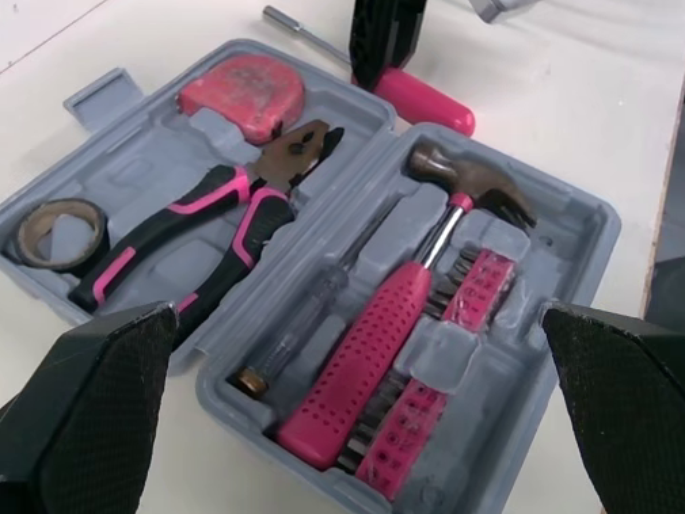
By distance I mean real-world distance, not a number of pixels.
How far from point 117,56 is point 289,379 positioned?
0.25 meters

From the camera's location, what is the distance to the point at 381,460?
190 mm

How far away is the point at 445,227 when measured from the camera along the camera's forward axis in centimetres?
25.8

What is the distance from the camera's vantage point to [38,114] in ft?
0.96

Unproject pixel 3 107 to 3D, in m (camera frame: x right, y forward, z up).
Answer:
(-0.195, 0.296, 0.086)

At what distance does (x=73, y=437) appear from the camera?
0.06 metres

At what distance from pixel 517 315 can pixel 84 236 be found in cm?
20.0

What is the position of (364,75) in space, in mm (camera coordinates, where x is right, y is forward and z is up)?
(13, 324, 109)

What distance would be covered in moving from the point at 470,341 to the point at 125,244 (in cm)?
15.5

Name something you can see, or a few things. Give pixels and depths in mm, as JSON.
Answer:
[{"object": "hammer", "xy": [383, 332], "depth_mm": 221}, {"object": "tape roll", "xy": [59, 229], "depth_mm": 241}, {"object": "tape measure", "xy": [240, 94], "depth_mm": 295}, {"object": "pink bit rack", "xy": [478, 292], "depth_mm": 238}]

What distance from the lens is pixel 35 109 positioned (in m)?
0.30

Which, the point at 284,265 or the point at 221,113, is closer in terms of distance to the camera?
the point at 284,265

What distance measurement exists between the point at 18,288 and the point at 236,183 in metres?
0.11

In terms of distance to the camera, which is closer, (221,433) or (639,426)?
(639,426)

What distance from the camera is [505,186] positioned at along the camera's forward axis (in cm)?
27.3

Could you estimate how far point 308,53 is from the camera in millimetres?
352

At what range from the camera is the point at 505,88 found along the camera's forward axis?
13.81 inches

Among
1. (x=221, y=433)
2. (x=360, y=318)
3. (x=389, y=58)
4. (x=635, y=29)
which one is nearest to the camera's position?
(x=221, y=433)
